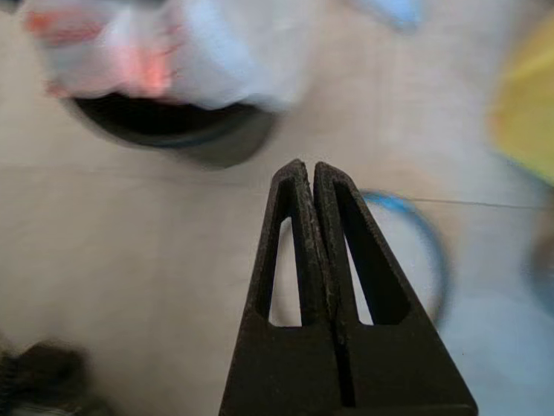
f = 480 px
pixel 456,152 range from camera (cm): 68
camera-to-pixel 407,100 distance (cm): 69
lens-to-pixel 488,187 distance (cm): 67
